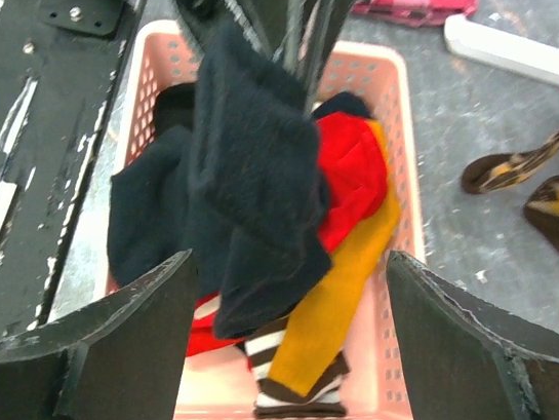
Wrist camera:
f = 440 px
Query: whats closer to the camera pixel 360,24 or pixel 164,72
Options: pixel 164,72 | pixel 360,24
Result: pixel 164,72
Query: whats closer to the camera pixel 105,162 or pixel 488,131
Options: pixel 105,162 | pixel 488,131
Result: pixel 105,162
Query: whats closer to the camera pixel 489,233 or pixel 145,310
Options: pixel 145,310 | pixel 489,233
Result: pixel 145,310
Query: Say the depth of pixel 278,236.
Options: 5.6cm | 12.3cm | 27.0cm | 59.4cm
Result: 12.3cm
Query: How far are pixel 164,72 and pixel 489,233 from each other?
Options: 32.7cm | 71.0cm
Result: 32.7cm
